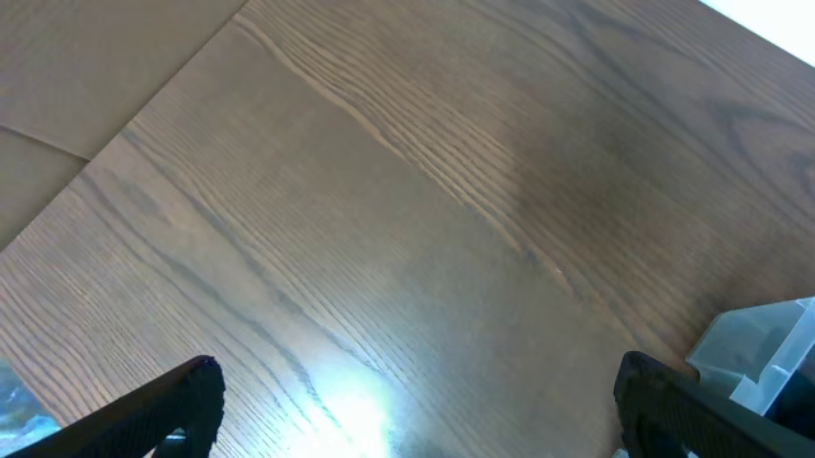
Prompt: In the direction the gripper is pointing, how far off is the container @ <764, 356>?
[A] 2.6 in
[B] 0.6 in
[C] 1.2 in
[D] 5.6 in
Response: D

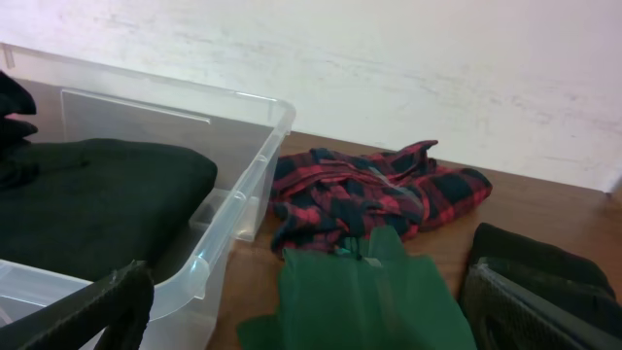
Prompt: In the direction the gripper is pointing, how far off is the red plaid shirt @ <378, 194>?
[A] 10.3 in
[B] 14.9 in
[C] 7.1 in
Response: A

